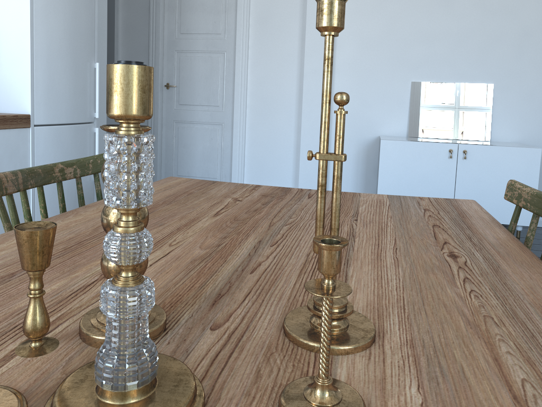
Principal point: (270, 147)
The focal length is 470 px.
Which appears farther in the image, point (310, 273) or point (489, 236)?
point (489, 236)

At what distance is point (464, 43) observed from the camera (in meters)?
4.13

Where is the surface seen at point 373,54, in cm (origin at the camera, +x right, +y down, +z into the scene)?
(95, -86, 431)

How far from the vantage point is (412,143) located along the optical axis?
12.3 feet

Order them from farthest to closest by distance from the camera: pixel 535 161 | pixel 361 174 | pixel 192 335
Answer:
pixel 361 174 → pixel 535 161 → pixel 192 335

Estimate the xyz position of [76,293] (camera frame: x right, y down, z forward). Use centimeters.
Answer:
(-27, 20, 66)

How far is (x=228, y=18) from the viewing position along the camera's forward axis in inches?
182

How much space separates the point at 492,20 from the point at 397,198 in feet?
10.9

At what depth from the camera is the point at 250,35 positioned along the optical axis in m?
4.53

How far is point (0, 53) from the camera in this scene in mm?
2544

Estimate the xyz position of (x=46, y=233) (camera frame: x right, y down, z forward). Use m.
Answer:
(-0.24, 0.09, 0.49)

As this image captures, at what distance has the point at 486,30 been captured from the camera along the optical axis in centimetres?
408

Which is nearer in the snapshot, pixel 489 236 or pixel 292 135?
pixel 489 236

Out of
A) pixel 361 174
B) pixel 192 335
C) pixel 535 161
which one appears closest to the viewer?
pixel 192 335

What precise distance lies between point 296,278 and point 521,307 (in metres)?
0.33

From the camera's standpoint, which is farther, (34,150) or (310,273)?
(34,150)

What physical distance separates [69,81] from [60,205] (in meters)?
1.79

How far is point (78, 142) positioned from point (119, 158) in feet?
9.08

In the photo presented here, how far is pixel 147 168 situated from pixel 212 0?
4.52 meters

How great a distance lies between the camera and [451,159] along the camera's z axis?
12.2 feet

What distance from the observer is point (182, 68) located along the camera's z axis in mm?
4766

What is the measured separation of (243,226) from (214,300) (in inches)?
15.7

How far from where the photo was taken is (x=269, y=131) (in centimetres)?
458
